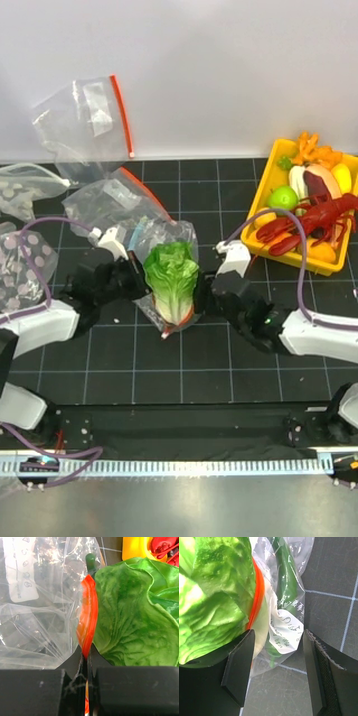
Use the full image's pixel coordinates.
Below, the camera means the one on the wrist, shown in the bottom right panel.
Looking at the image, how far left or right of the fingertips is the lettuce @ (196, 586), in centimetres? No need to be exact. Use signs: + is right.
-4
